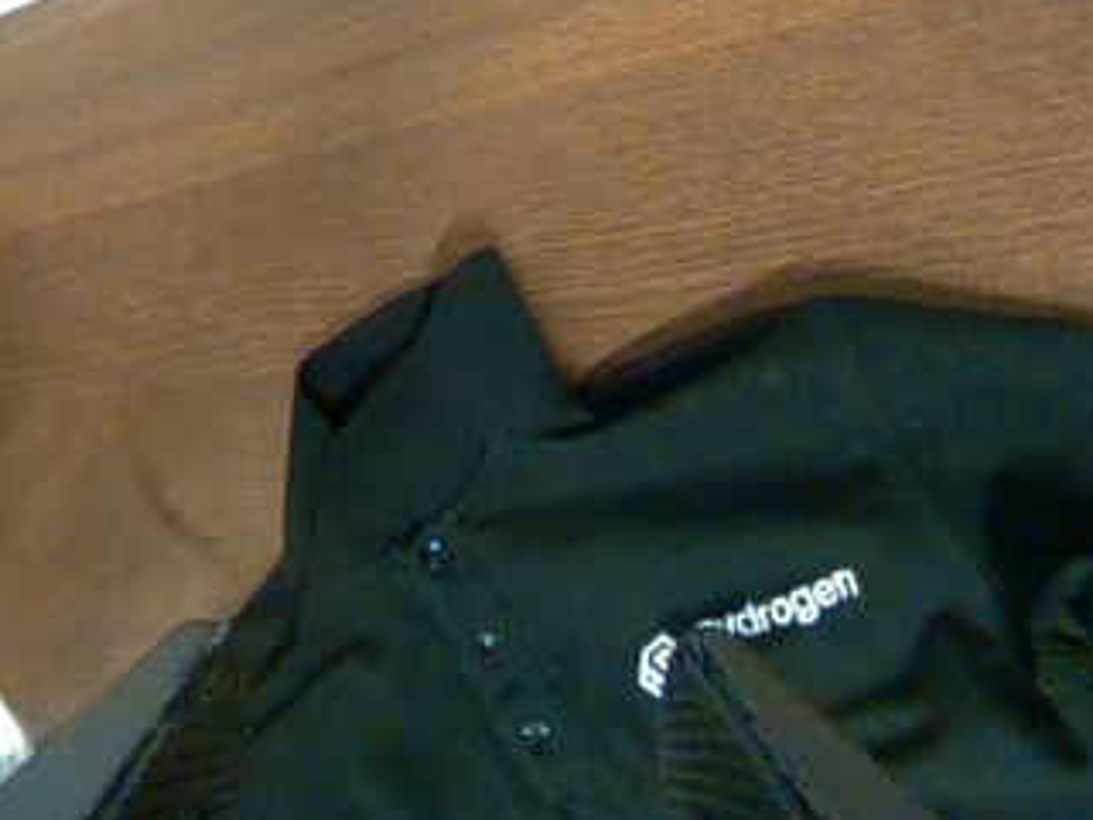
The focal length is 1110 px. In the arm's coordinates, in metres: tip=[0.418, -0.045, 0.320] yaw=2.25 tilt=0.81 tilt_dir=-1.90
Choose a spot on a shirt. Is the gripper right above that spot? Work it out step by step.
Shirt: pixel (906, 514)
Where the gripper would land: (926, 576)
Gap right in the picture: about -0.005 m
Gap up in the picture: about 0.021 m
Picture right, in the arm's axes = (cos(yaw), sin(yaw)) = (cos(2.25), sin(2.25)) = (-0.628, 0.778)
Picture up, in the arm's axes = (-sin(yaw), cos(yaw)) = (-0.778, -0.628)
Move = gap right * picture right + gap up * picture up = -0.005 * (-0.628, 0.778) + 0.021 * (-0.778, -0.628) = (-0.013, -0.017) m
Target = tip + move = (0.418, -0.045) + (-0.013, -0.017) = (0.405, -0.062) m
Distance to move = sqrt((-0.013)^2 + (-0.017)^2) = 0.021 m
Lined up (within 0.02 m)? 0.021 >= 0.02, so no
